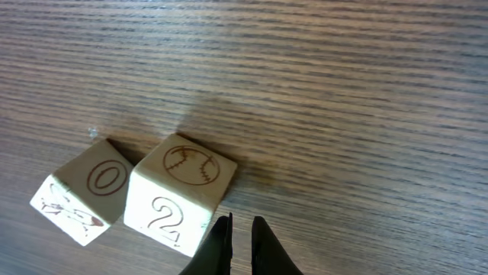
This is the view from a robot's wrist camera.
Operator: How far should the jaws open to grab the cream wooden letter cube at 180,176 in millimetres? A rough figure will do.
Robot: 29
